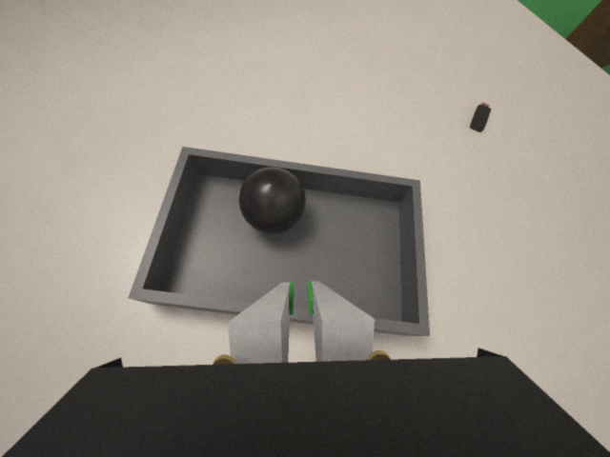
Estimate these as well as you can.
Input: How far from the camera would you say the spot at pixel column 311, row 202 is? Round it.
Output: Depth: 8 in.
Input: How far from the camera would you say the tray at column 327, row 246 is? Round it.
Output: Depth: 8 in.
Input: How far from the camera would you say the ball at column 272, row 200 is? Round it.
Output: Depth: 6 in.
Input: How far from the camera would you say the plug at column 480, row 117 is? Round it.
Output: Depth: 10 in.
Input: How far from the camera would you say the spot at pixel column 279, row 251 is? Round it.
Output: Depth: 8 in.
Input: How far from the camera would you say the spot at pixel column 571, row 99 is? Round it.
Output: Depth: 12 in.
